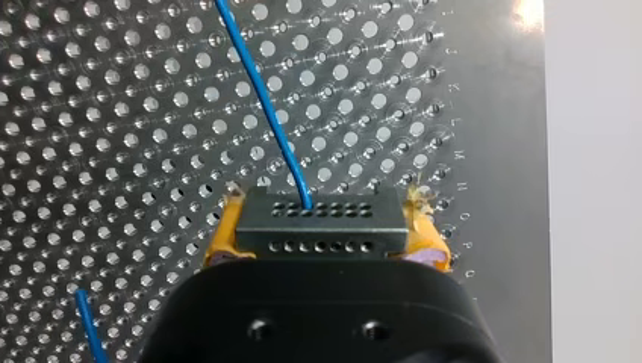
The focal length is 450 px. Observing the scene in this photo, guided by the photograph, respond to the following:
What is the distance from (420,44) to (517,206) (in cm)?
11.3

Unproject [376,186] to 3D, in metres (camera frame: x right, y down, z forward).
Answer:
(0.035, 0.000, 0.281)

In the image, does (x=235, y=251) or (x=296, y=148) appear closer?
(x=235, y=251)

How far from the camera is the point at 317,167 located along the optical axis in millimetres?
282

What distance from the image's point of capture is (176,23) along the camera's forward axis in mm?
265

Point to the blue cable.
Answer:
(265,99)

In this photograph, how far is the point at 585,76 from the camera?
0.253 m

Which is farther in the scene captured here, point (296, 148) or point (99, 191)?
point (99, 191)

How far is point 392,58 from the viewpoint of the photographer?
0.256 metres

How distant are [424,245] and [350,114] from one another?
0.158 m

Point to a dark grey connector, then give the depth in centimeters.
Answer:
[318,220], 12.5 centimeters

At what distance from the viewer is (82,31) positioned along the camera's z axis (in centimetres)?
27.4

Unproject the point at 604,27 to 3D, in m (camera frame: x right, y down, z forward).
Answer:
(0.153, -0.085, 0.244)

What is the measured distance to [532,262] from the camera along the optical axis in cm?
28.4

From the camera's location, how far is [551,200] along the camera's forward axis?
276 mm

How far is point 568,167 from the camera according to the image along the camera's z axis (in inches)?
10.58

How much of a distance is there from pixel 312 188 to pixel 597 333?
0.212m

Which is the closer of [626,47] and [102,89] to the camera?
[626,47]

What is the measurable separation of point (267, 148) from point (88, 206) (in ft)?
0.436
